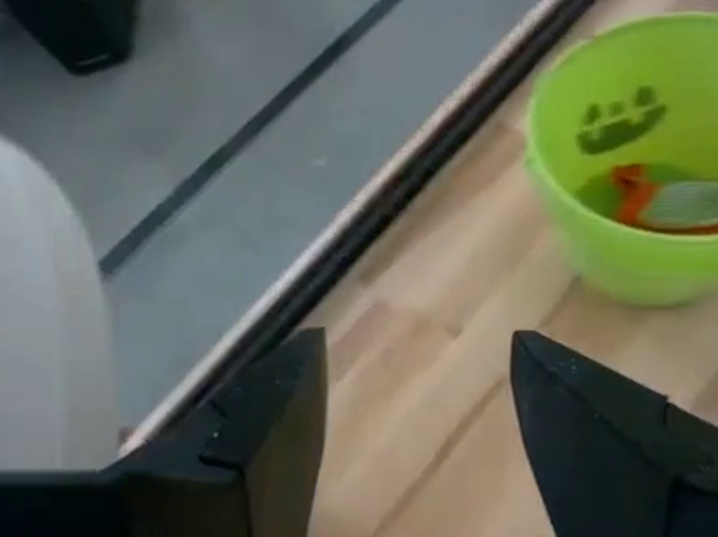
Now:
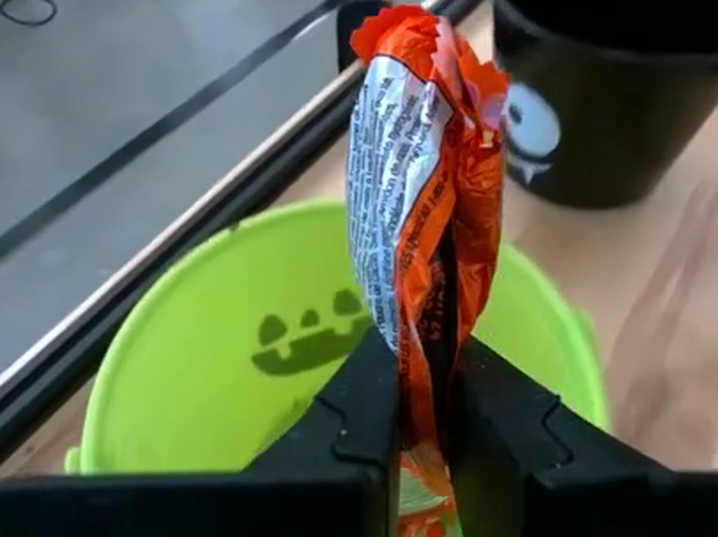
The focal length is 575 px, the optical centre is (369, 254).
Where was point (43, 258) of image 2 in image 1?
[271, 150]
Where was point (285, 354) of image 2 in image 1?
[596, 136]
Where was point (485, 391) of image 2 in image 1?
on the gripper
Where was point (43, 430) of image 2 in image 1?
[420, 198]
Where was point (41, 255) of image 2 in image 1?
[269, 147]
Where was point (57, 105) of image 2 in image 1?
[265, 15]
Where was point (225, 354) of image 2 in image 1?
[567, 127]
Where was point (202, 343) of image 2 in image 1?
[561, 115]
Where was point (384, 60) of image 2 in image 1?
out of view
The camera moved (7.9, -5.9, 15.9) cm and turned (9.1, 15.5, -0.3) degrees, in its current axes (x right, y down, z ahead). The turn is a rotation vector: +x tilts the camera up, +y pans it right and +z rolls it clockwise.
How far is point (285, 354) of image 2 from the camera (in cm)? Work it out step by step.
Same point in image 1: (596, 136)
Lens distortion: small
Corrected for the turn = (596, 136) rotated by (-9.1, -15.5, 0.3) degrees = (427, 235)
Disparity in x = 427 - 285 = 142 px
Pixels from centre = 427 - 369 = 58 px
Depth = (focal length * move right - pixels from centre * move ahead) / disparity = (575 * 7.9 - 58 * 15.9) / 142 = (4542.5 - 922.2) / 142 = 3620.3 / 142 = 25.5 cm
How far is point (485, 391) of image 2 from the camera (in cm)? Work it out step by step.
Same point in image 1: it moves with the camera, so can't triangulate
Depth ≈ 7.8 cm
